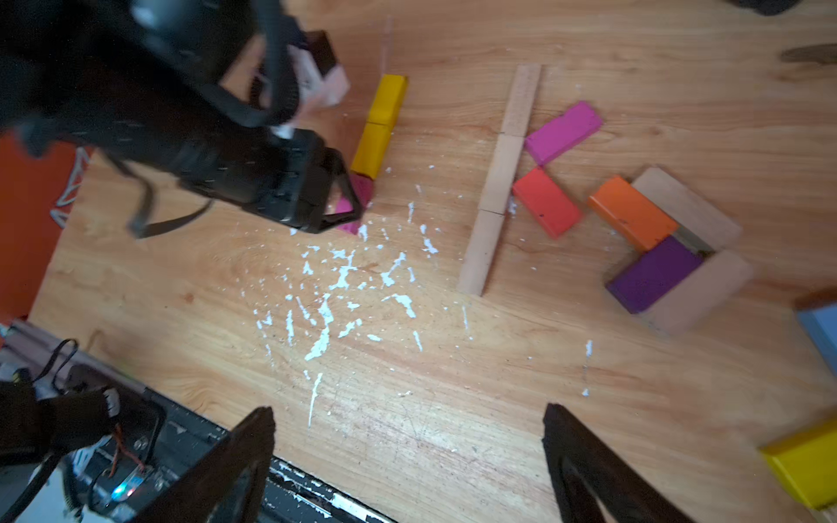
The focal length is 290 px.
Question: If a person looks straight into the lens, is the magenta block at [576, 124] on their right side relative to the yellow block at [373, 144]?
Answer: no

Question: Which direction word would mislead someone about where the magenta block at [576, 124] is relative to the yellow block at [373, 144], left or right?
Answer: left

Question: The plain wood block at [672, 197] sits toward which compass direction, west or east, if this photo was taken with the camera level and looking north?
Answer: east

